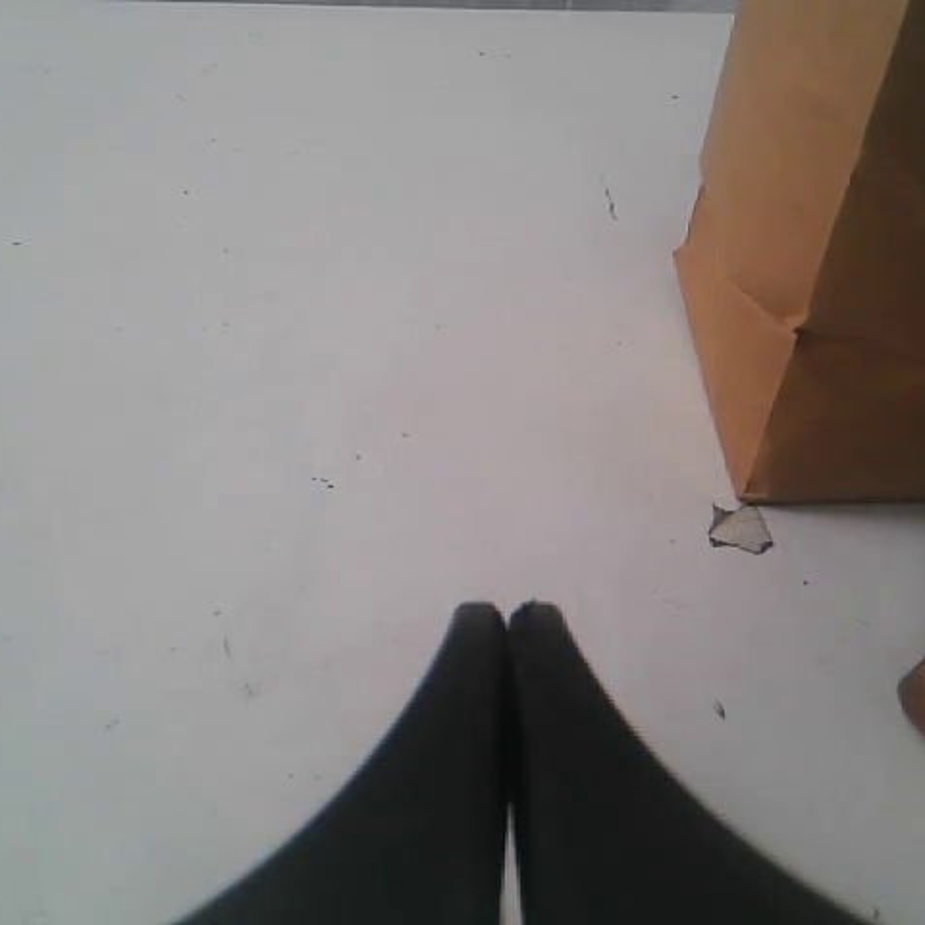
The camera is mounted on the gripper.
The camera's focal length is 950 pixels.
Q: From this vantage point, how far off is the small torn scrap? No need to be exact. Reply in plain English.
A: Looking through the camera, the small torn scrap is about 31 centimeters away.
Q: Gripper needs to go left or right to reach the bag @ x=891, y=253? Reply in plain English.
A: With respect to the fingers, the bag is located on the right.
Q: What's the distance to the bag from the camera position? No need to be exact. Reply in plain English.
A: The bag sits 25 centimeters from the camera.
Q: The small torn scrap left of the gripper? Yes or no?
A: No.
